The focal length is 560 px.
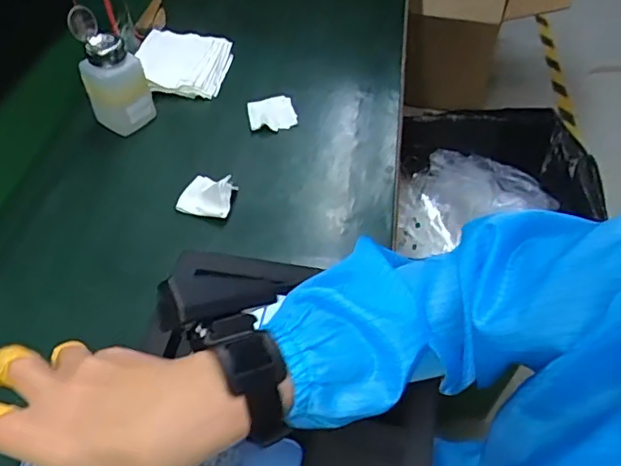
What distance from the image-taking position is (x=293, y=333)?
331 millimetres

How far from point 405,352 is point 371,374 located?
2.5 centimetres

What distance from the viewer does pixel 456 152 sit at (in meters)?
0.864

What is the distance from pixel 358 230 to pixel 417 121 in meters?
0.372

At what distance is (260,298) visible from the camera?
356 mm

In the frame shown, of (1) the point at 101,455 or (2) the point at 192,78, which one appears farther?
(2) the point at 192,78

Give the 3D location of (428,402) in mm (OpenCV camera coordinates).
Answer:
(79, 114, 379)

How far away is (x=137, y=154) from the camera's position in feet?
1.996

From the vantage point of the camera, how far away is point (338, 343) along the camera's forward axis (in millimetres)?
328

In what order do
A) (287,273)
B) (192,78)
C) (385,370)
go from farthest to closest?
(192,78) → (287,273) → (385,370)

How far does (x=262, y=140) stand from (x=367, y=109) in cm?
12.5

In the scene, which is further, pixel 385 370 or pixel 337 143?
pixel 337 143

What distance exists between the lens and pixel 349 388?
0.326m

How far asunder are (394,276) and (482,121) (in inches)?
22.08

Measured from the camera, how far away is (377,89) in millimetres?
666

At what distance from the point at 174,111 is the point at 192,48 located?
0.368 feet

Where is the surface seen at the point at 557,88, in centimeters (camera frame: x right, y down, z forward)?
(73.0, -42.9, 165.2)

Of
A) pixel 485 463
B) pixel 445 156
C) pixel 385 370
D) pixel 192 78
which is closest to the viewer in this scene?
pixel 385 370

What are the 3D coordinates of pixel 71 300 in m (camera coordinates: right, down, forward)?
(-0.210, 0.059, 0.496)

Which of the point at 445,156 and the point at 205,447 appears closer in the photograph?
the point at 205,447

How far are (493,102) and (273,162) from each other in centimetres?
128.0

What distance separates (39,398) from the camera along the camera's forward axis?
0.303 metres

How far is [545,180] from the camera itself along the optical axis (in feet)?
2.616
